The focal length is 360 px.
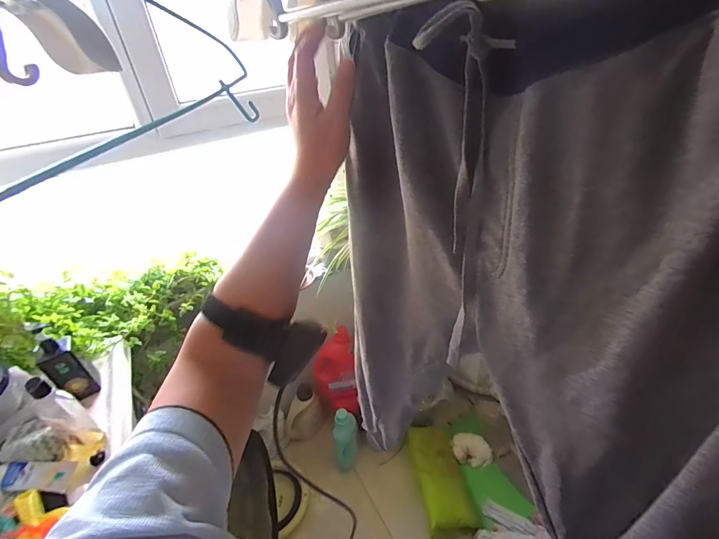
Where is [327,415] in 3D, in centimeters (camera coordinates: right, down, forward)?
(-14.6, 67.1, 164.6)

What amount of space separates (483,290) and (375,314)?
0.18m

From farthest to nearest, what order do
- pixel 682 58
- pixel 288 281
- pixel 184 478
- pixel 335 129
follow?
pixel 288 281 > pixel 335 129 > pixel 184 478 > pixel 682 58

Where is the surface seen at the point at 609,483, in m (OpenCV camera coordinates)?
(0.241, 0.206, 0.346)

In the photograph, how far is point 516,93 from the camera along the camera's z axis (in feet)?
0.86

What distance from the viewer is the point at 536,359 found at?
33.8 cm

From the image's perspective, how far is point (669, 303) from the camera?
0.23 meters

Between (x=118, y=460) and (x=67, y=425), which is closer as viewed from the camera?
(x=118, y=460)

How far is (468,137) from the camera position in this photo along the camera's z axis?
0.952 feet

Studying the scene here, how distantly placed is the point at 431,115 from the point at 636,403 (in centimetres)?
28.4

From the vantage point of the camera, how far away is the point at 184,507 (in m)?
0.23

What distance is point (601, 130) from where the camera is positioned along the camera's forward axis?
0.733 ft

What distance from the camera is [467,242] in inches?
13.46

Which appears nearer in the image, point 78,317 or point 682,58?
point 682,58

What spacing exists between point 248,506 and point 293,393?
17.31 inches

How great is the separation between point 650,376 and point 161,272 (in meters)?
1.22

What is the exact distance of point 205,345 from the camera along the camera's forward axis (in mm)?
330

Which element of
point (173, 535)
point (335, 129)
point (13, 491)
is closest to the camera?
point (173, 535)

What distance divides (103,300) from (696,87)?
3.996ft

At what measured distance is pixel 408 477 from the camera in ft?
4.81

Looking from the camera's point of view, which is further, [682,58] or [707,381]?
[707,381]

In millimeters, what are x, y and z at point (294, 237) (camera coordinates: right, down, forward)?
(-63, -31, 350)

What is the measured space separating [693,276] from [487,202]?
147mm
